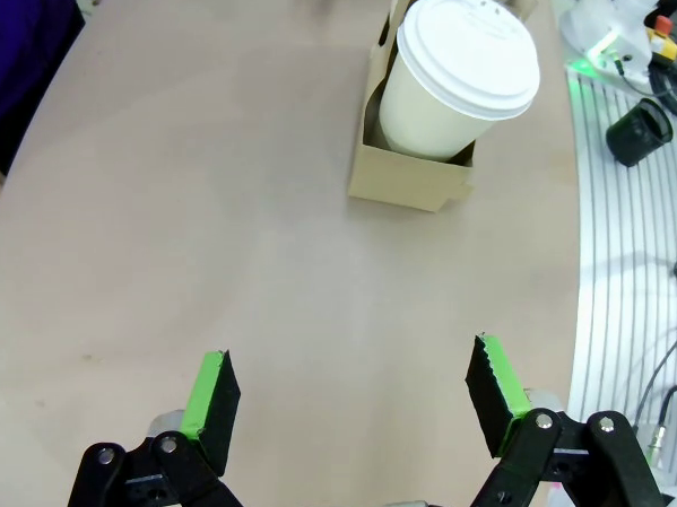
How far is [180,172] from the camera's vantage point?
0.36 metres

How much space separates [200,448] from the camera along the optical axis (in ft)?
0.31

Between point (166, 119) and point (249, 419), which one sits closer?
point (249, 419)

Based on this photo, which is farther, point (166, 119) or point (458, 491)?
point (166, 119)

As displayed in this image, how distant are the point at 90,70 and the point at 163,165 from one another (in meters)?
0.18

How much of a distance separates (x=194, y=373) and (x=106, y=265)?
5.05 inches

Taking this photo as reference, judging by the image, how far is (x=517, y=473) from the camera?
7.1cm

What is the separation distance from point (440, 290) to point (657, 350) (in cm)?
45.3

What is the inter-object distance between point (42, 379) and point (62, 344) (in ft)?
0.14

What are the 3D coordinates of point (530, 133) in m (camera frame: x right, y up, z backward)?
(0.211, 0.131, -0.403)

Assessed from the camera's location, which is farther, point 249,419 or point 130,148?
point 130,148

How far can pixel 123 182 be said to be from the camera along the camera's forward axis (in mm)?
354

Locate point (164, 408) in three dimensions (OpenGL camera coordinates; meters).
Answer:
(-0.145, -0.130, -0.306)

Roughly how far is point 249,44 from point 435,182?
0.27 meters

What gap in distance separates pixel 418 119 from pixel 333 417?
0.23m

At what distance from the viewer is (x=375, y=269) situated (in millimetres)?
350

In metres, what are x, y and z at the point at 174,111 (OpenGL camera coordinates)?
(-0.166, 0.145, -0.378)

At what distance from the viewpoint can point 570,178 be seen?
393mm

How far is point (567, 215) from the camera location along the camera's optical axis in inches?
15.00

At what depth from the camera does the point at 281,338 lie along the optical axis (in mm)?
330

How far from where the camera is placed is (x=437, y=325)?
0.34m

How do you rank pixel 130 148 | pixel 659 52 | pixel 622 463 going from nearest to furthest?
1. pixel 622 463
2. pixel 130 148
3. pixel 659 52

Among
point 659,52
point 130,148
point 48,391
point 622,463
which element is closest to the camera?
point 622,463
